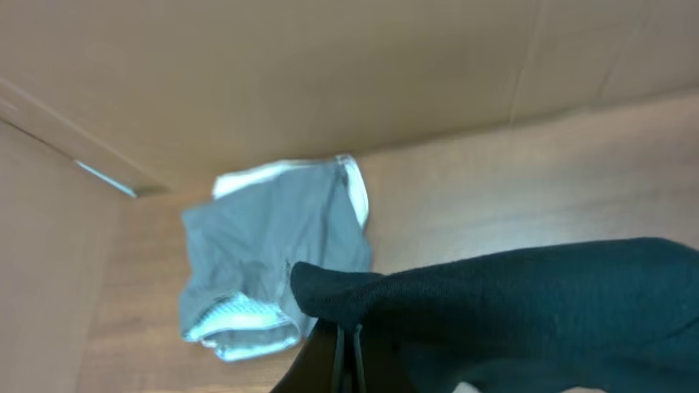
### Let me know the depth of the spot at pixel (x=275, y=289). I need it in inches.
I'd say 20.7 in.

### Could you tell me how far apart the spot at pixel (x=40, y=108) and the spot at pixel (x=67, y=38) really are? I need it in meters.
I'd say 0.163 m.

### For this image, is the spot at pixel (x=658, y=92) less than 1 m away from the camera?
yep

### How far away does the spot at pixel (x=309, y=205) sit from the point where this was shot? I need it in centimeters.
50.3 cm, roughly.

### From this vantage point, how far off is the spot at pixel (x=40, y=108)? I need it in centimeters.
That's 50.2 cm.

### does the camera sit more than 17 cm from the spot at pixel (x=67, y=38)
yep

